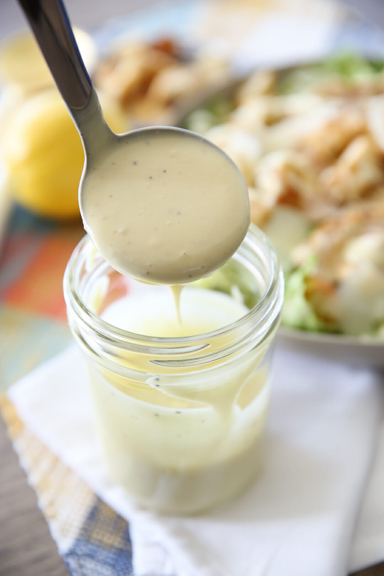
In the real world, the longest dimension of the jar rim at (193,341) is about 7.7 cm.
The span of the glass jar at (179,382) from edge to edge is 8.6 cm.
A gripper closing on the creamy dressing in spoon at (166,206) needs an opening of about 5.8 cm.
